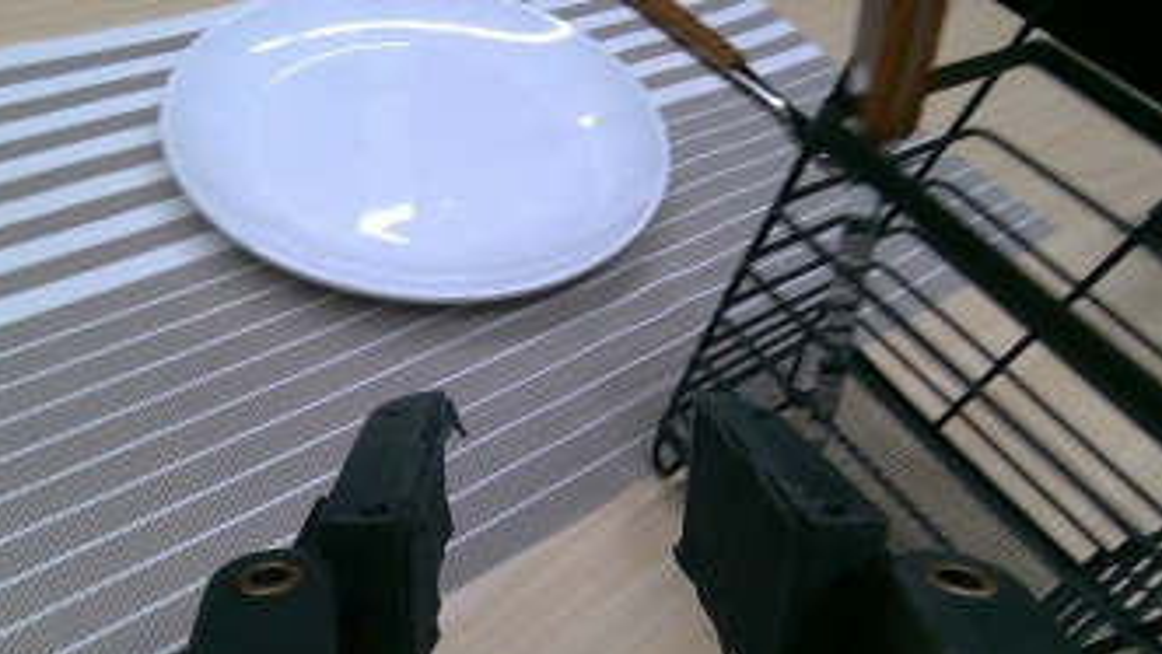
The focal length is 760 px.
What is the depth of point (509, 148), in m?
0.321
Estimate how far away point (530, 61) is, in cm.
35.1
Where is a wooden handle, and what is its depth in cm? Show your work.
Pixel: (897, 43)
Edge pixels: (854, 58), (929, 73)
Span in pixels = sqrt((929 - 854)^2 + (73 - 58)^2) = 76 px
True span: about 1.3 cm
Distance = focal length * true span / span in pixels = 760 * 1.3 / 76 = 13.0 cm
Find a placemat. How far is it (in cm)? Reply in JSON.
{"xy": [127, 382], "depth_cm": 23.9}
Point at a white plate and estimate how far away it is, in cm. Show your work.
Pixel: (418, 141)
Edge pixels: (166, 152), (666, 152)
Span in pixels = 666 - 166 = 500 px
True span: about 19.5 cm
Distance = focal length * true span / span in pixels = 760 * 19.5 / 500 = 29.6 cm
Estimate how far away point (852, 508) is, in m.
0.074
